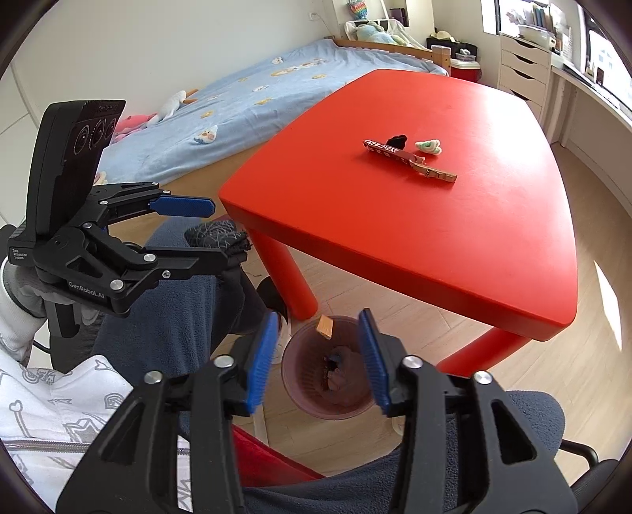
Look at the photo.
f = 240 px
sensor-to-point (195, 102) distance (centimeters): 114.4
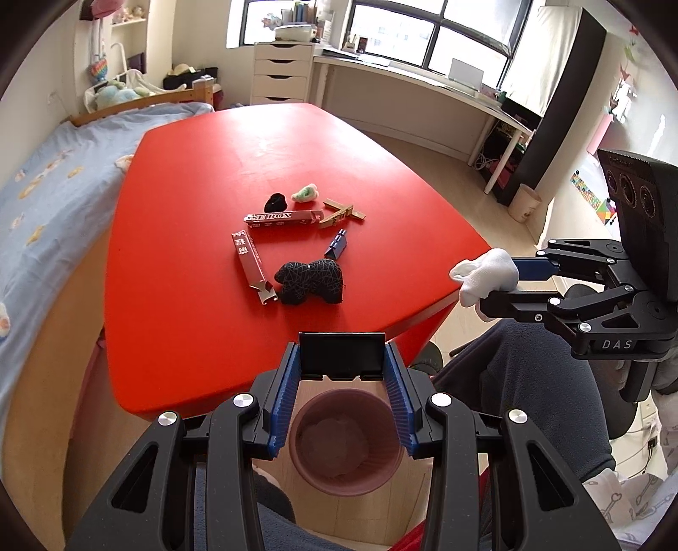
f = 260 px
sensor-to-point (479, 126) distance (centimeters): 160.5
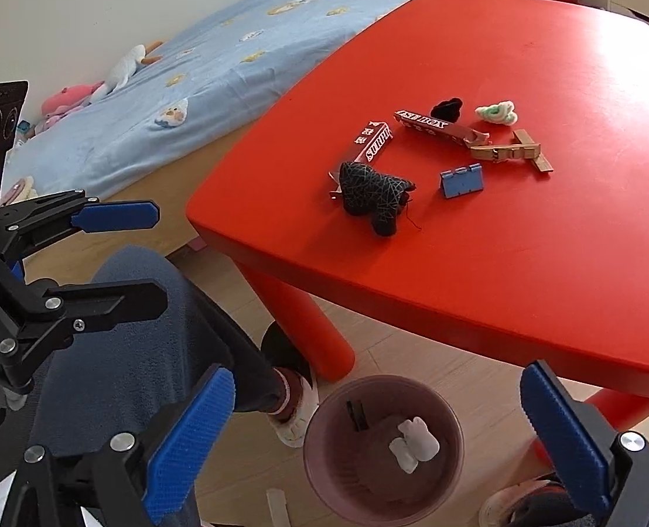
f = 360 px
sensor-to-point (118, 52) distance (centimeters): 130.6
